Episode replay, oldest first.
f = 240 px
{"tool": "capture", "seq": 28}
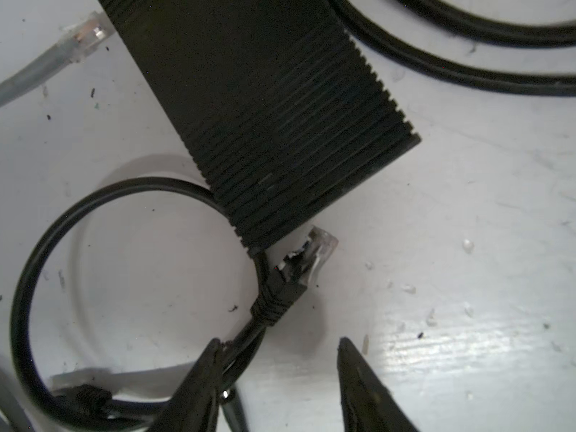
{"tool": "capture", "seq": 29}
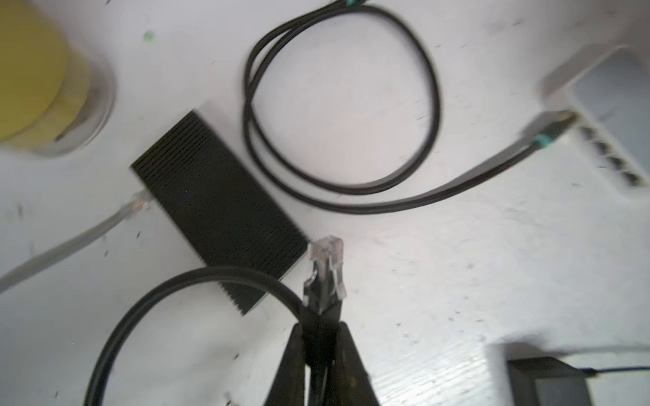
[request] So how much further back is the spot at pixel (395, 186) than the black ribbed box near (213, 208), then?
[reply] 2.7 cm
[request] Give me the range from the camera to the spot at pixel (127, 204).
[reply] 20.7 cm
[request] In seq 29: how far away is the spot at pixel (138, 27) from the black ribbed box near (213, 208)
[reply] 20.9 cm
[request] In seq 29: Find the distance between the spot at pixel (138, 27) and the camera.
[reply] 23.4 cm
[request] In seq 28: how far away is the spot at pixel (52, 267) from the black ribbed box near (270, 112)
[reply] 14.5 cm
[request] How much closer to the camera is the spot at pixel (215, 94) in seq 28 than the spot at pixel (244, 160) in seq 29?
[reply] 12.8 cm
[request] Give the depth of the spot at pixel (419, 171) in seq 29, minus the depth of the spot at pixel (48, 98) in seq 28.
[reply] 8.3 cm
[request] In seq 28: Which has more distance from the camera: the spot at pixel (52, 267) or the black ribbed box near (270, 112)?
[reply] the spot at pixel (52, 267)
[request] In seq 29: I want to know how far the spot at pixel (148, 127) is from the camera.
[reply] 21.7 cm
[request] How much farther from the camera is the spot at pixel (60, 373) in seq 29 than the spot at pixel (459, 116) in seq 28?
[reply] 8.9 cm
